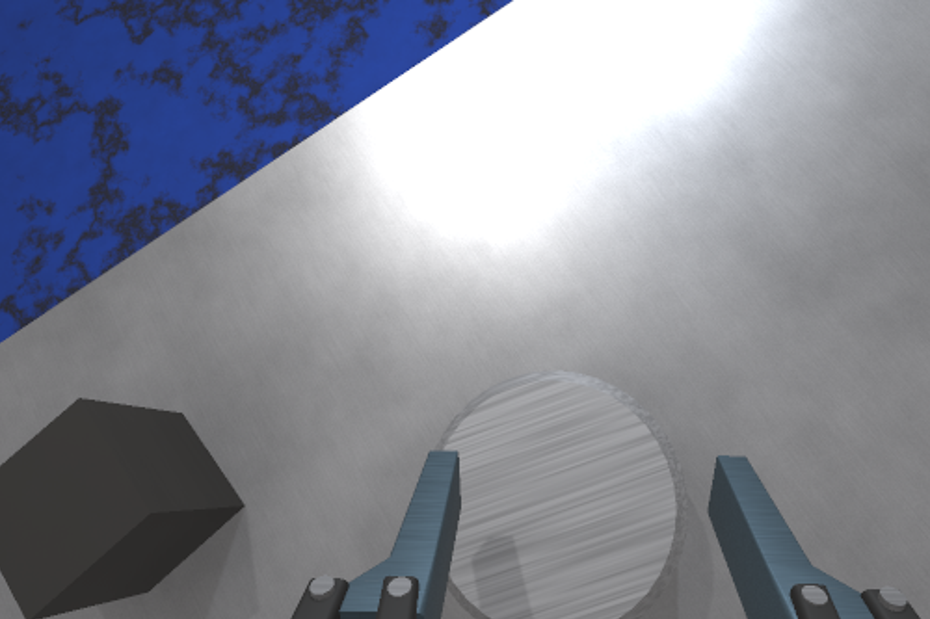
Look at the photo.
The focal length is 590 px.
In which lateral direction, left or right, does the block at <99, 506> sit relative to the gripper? Left, as far as I can tell.
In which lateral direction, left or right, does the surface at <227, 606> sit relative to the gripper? Left, as far as I can tell.
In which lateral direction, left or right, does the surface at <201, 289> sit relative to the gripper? Left, as far as I can tell.
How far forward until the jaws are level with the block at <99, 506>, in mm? 15 millimeters along the approach axis.
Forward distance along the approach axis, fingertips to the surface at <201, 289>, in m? 0.110 meters forward.
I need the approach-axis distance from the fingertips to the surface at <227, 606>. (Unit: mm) Approximately 29 millimeters.
